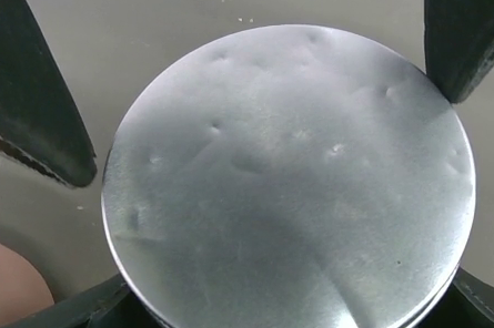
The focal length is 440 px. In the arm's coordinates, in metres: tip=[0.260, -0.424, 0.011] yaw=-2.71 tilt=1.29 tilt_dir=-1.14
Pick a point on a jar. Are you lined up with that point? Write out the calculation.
Jar: pixel (288, 206)
Where the gripper would land if it went straight down: (296, 250)
Offset right in the image ≈ 0.001 m
Offset up in the image ≈ -0.010 m (as if seen from straight overhead; perspective puts the point's pixel above the landing spot)
Image right, in the arm's axes = (cos(yaw), sin(yaw)) = (cos(-2.71), sin(-2.71)) = (-0.908, -0.418)
Image up, in the arm's axes = (-sin(yaw), cos(yaw)) = (0.418, -0.908)
Move = offset right × image right + offset up × image up = 0.001 × (-0.908, -0.418) + (-0.010) × (0.418, -0.908) = (-0.005, 0.009) m
Goal = tip + move = (0.260, -0.424) + (-0.005, 0.009) = (0.255, -0.415) m
Distance to move = √((-0.005)² + 0.009²) = 0.010 m
Lined up (within 0.02 m)? 0.010 < 0.02, so yes
